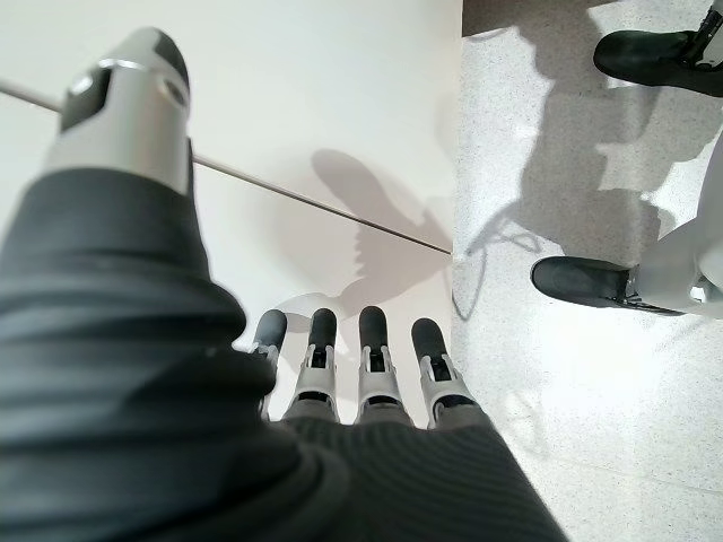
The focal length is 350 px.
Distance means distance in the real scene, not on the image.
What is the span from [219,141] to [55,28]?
0.187ft

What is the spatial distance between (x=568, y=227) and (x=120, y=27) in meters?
0.613

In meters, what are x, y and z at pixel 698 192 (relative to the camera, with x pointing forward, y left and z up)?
(0.498, -0.494, 0.080)

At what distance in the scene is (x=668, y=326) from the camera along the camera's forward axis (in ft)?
1.638

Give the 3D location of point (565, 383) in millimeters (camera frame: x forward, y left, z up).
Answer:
(538, -337, -197)

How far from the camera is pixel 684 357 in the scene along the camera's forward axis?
48.9cm

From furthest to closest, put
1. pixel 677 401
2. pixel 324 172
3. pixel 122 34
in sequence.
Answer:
pixel 677 401, pixel 324 172, pixel 122 34

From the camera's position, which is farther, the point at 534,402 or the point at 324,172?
the point at 534,402

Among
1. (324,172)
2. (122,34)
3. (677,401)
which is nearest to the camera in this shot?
(122,34)

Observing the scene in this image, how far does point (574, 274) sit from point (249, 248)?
21.12 inches

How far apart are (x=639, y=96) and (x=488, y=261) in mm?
317

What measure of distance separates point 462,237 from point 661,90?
33.8 centimetres

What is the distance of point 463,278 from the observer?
1.991 ft

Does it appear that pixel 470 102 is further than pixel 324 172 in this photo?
Yes

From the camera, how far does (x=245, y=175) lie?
0.515 ft

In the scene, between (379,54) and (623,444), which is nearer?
(379,54)

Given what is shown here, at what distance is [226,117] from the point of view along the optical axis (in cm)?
14.6

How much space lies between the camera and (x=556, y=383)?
543 mm

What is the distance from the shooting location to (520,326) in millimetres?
569

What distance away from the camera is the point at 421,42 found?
0.375 m

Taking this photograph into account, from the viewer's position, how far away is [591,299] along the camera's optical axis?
0.520 m

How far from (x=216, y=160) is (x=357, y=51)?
0.159 metres

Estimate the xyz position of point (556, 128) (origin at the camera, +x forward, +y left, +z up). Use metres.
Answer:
(0.574, -0.346, 0.195)
